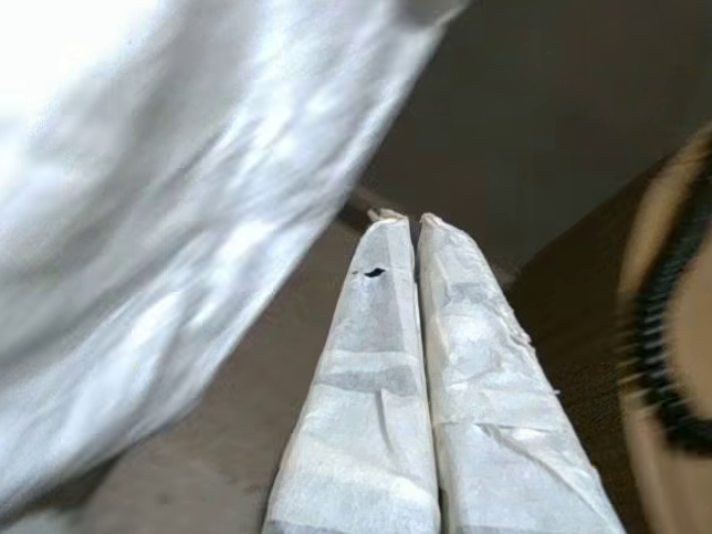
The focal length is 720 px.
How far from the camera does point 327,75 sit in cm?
27.3

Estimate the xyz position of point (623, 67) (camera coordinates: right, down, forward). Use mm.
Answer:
(235, -175, 634)

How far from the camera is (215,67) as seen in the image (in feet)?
0.824

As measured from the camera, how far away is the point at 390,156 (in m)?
0.870

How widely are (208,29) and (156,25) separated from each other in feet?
0.124

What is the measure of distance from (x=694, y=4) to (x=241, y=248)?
456 mm

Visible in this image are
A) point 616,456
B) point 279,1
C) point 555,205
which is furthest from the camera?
point 555,205

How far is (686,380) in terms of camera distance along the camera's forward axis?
313mm

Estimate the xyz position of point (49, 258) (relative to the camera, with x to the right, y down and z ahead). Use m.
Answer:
(-0.086, -0.003, 0.201)

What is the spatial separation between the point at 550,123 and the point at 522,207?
0.142 metres

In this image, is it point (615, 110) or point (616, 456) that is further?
point (615, 110)

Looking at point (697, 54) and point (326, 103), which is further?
point (697, 54)

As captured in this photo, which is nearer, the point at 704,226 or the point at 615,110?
the point at 704,226

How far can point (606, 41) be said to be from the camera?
621mm

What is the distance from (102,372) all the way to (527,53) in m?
0.546

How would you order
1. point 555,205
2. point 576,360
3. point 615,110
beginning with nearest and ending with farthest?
point 576,360 < point 615,110 < point 555,205

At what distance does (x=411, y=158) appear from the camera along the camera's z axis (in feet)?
2.824

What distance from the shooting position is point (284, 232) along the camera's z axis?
29.8 cm

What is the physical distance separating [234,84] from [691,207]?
21.8cm

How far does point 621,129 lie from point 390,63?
48.1 cm

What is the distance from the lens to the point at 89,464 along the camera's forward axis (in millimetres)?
239

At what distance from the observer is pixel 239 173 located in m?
0.278

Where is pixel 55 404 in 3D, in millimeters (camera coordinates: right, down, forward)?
(-94, 43, 223)
